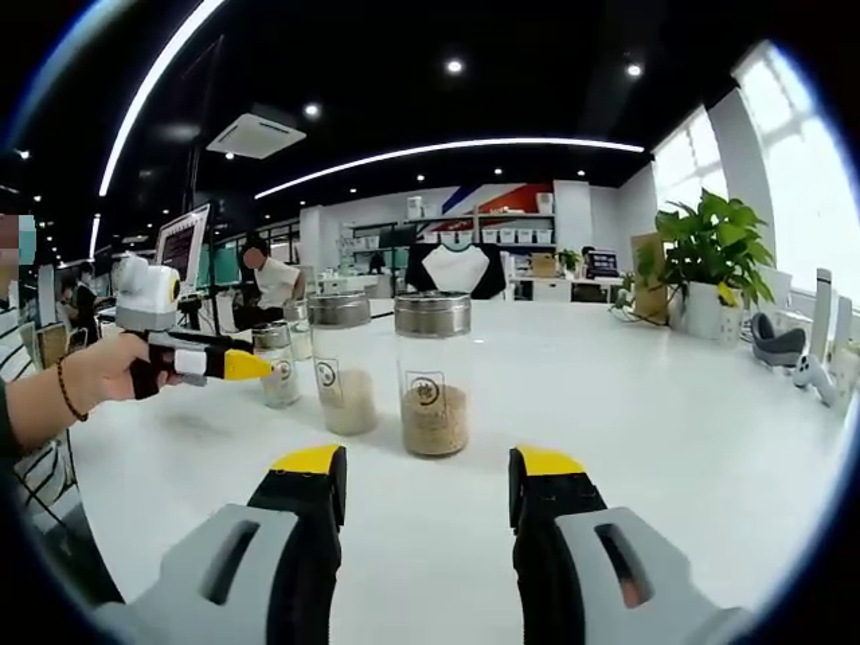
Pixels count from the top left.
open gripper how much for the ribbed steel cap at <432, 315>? My estimate is 1.1 inches.
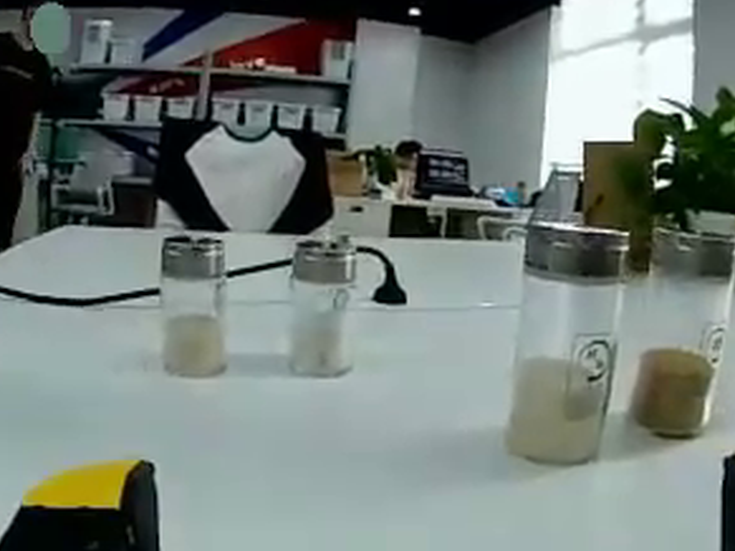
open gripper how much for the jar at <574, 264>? My estimate is 1.9 inches.
